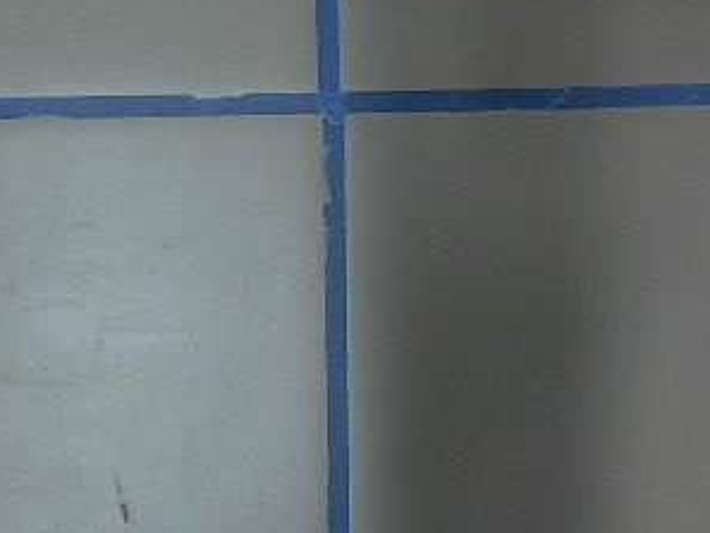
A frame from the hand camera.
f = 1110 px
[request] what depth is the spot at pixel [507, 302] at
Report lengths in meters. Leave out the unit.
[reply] 0.53
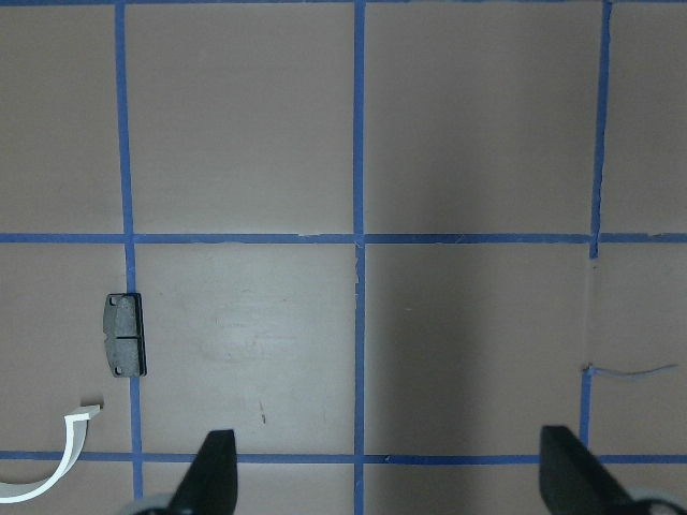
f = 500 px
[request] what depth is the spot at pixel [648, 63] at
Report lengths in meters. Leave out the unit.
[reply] 0.49
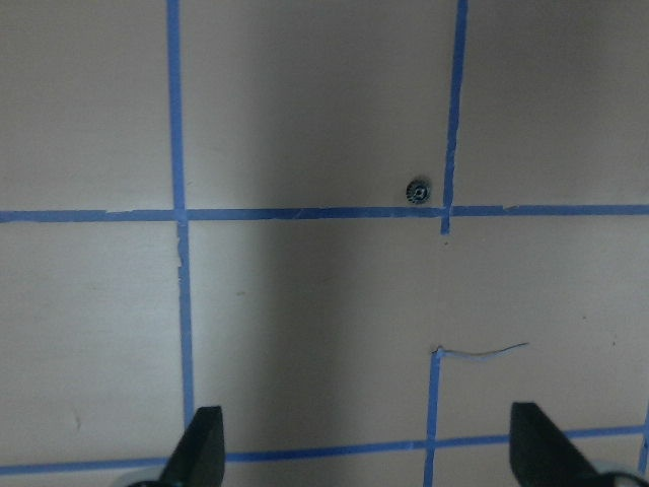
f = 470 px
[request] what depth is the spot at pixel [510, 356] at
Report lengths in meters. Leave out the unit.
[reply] 0.48
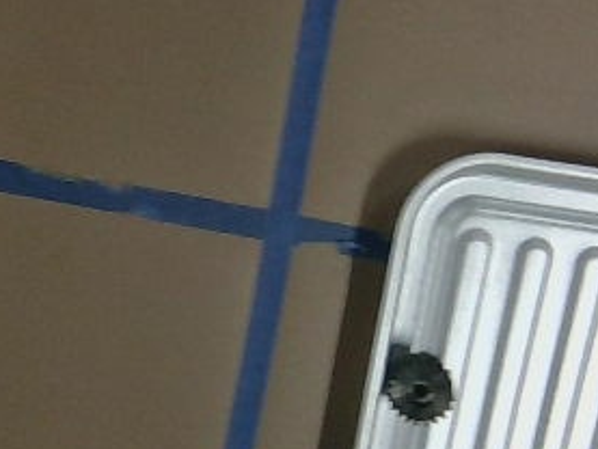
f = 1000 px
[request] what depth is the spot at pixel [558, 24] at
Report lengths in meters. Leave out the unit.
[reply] 0.32
